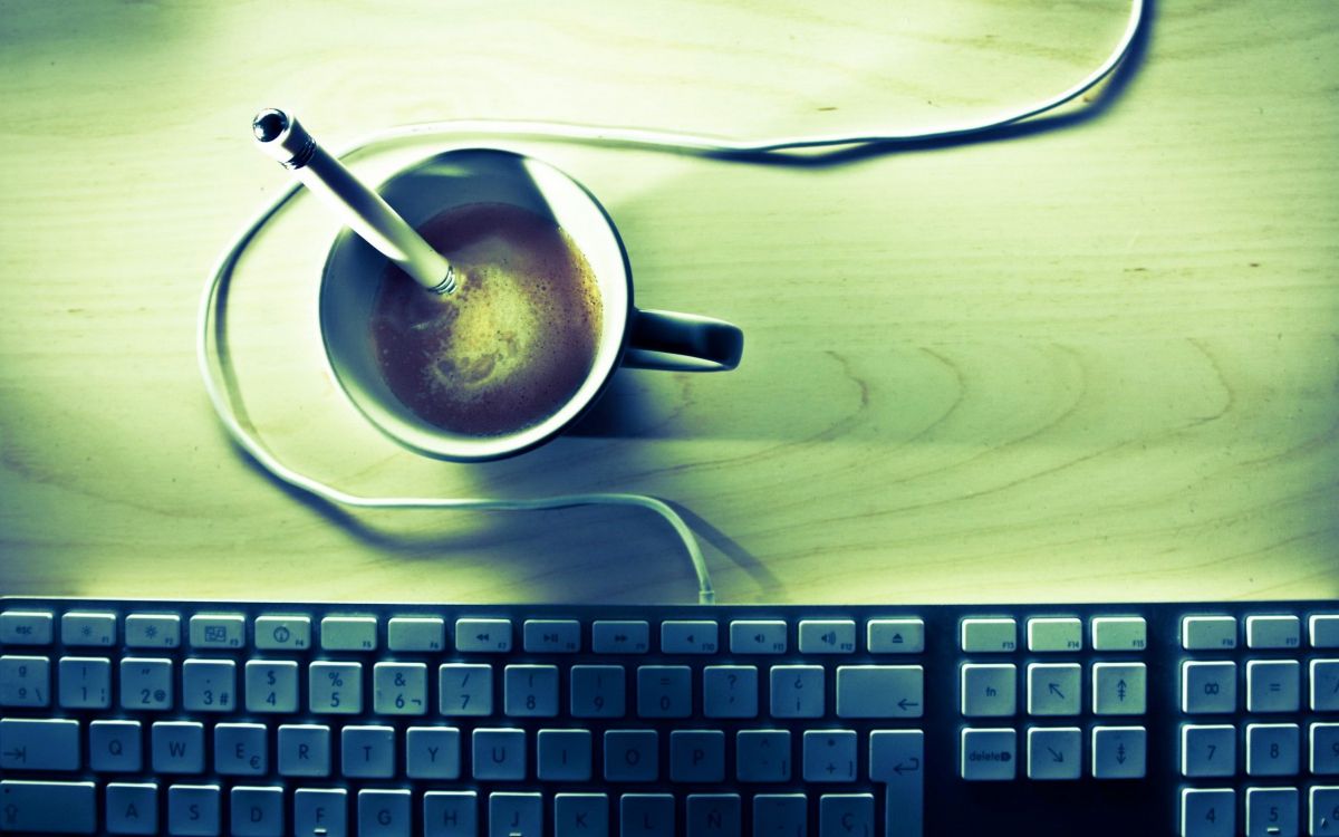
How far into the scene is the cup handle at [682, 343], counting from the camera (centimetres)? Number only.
35.8
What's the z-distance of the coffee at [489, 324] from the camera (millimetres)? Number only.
390
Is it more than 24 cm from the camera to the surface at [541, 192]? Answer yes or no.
yes
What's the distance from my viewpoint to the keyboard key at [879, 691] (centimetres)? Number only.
38.3
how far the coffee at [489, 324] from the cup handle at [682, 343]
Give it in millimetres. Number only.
66
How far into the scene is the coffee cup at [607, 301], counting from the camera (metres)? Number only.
0.368
